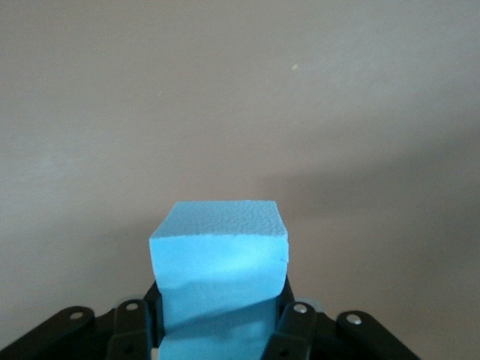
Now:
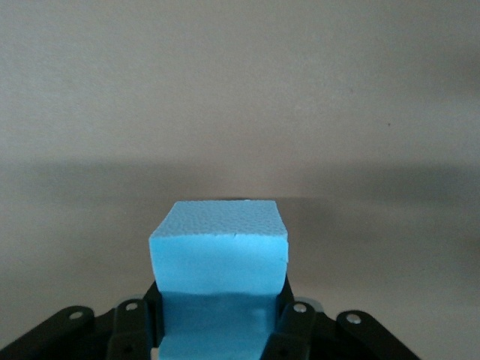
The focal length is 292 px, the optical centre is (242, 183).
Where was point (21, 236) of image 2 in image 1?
hidden
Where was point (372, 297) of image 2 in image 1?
[464, 251]
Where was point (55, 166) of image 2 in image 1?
hidden
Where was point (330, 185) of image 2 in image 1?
[414, 192]
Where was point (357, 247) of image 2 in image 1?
[443, 223]
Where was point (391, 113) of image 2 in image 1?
[436, 136]
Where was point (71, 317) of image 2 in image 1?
on the gripper
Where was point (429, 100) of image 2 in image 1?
[456, 120]
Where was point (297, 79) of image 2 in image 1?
[374, 137]
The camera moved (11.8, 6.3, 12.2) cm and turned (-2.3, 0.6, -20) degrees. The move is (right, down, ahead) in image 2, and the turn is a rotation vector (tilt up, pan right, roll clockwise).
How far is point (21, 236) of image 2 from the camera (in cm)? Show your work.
Same point in image 1: hidden, so can't triangulate
Estimated depth ≈ 21.8 cm
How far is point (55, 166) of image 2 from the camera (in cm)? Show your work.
Same point in image 1: hidden, so can't triangulate
Estimated depth ≈ 21.0 cm
